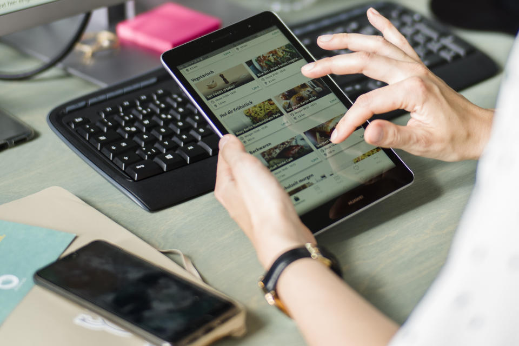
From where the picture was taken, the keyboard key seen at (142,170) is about 697 millimeters away.
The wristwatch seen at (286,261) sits 578 millimeters from the camera.
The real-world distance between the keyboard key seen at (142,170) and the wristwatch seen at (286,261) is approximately 179 millimeters.
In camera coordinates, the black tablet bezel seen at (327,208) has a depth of 656 millimeters.
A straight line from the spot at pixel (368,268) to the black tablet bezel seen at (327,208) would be 60 millimeters long.
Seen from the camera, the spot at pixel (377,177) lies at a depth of 682 millimeters.
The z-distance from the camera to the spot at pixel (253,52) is 710 millimeters.
